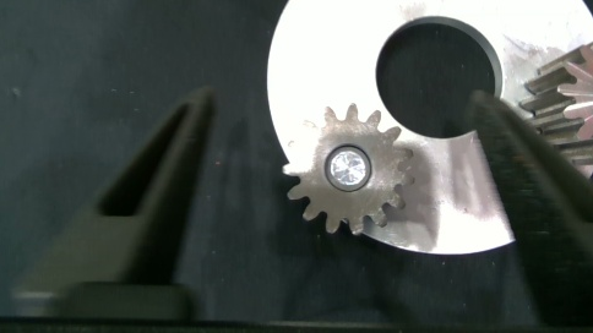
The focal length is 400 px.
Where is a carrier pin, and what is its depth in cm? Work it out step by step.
Location: (344, 167)
Edges: (348, 146), (348, 191)
Span in pixels = 191 - 146 = 45 px
Actual span ≈ 1.6 cm
Distance = focal length × actual span / span in pixels = 400 × 1.6 / 45 = 14.2 cm
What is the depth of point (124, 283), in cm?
6.5
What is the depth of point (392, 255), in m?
0.16
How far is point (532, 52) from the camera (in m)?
0.16
